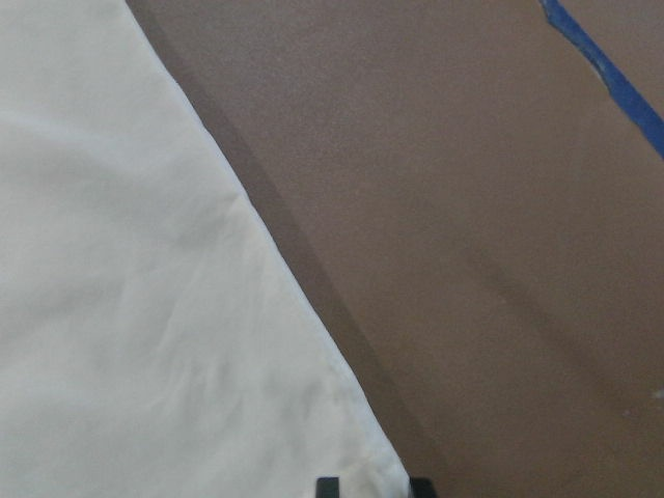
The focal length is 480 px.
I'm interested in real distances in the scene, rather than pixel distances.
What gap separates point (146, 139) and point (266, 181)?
0.052 meters

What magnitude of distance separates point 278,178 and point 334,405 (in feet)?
0.293

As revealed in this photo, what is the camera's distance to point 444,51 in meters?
0.202

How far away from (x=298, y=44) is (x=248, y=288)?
0.109 meters

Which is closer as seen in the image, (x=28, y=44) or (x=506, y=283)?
(x=506, y=283)

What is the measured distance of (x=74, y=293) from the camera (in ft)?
0.601

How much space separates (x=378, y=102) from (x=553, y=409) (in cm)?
13.3

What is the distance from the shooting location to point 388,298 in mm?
178

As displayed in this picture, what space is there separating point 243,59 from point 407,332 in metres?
0.134

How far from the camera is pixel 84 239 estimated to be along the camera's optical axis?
188 millimetres

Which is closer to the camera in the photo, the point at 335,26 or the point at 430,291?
the point at 430,291

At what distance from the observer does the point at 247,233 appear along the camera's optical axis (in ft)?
0.595

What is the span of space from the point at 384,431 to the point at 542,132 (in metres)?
0.129

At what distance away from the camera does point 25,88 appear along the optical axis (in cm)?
20.9

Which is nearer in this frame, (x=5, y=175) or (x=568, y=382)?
(x=568, y=382)

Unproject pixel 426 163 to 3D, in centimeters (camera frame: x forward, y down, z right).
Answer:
(19.0, -3.3, 3.7)

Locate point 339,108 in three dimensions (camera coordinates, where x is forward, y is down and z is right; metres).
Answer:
(0.199, -0.058, 0.003)

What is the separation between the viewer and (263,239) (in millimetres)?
180

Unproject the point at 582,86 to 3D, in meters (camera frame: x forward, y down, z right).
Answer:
(0.194, -0.065, 0.101)

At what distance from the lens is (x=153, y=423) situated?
0.556 ft

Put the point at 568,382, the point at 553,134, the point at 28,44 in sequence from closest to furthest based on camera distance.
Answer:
the point at 568,382 < the point at 553,134 < the point at 28,44

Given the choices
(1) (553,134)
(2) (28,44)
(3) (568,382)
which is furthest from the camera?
(2) (28,44)

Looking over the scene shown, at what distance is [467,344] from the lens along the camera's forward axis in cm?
17.2
